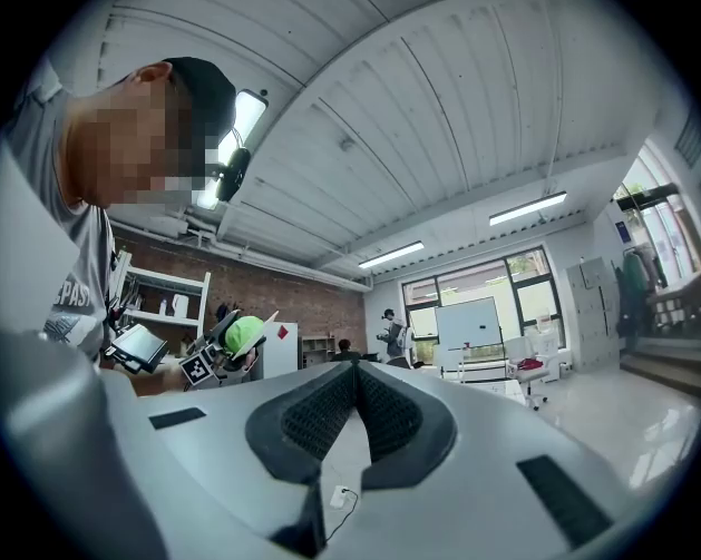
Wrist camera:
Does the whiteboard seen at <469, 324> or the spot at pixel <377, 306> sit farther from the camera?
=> That would be the spot at pixel <377, 306>.
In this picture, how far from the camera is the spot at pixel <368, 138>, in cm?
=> Roughly 123.9 cm.
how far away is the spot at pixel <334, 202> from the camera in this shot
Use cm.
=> Around 201.1 cm.
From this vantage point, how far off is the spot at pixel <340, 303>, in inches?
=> Somewhere near 165.7 in.
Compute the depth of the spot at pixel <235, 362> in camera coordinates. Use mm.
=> Close to 317 mm.
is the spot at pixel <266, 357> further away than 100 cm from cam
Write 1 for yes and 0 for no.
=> 1
